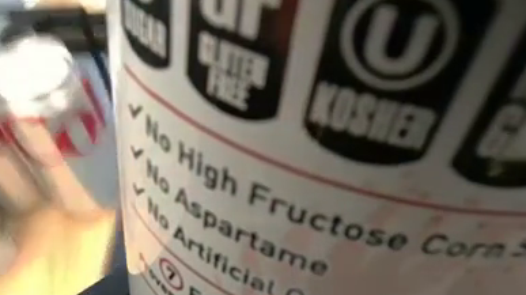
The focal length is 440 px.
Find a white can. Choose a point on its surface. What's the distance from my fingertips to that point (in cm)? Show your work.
Where the fingertips would meet: at (269, 274), depth: about 11.0 cm
White can: at (50, 110), depth: about 27.6 cm
Ahead = object depth - fingertip depth = 27.6 - 11.0 = 16.6 cm
Right of the fingertips: about -12.2 cm
Down from the fingertips: about -7.4 cm
Straight-line distance = sqrt(ahead^2 + right^2 + down^2) = sqrt(16.6^2 + (-12.2)^2 + (-7.4)^2) = 21.9 cm
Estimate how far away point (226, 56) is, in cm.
3.7
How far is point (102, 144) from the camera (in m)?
0.314
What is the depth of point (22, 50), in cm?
28.7
